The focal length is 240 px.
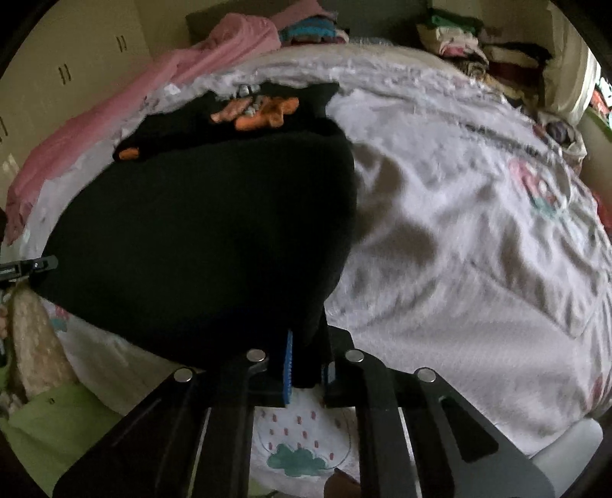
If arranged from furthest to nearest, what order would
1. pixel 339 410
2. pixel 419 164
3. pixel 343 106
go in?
pixel 343 106 → pixel 419 164 → pixel 339 410

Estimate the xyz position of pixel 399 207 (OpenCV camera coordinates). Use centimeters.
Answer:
(6.0, -2.7, 13.7)

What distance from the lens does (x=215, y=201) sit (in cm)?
16.5

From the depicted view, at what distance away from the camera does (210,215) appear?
6.30 inches

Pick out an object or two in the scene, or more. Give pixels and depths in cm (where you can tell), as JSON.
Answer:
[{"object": "small dark garment", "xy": [206, 237], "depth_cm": 15.2}, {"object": "white patterned bedspread", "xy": [459, 249], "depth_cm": 13.0}, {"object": "pink blanket", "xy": [114, 111]}]

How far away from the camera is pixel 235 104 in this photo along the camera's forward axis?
0.996ft

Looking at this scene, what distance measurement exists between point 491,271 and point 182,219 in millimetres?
228

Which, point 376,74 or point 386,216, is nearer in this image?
point 386,216

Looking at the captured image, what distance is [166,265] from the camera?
0.14 m

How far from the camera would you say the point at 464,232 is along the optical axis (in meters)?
0.13

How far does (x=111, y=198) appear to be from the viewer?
20.1cm

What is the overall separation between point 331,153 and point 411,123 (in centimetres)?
17.2

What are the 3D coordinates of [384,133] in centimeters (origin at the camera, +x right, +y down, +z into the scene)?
(9.2, -13.6, 23.6)

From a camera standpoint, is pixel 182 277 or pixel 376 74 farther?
pixel 376 74

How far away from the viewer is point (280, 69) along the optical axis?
1.692 ft

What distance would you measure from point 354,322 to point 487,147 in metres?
0.29

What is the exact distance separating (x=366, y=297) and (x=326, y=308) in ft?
0.08

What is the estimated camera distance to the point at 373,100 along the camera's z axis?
310 millimetres
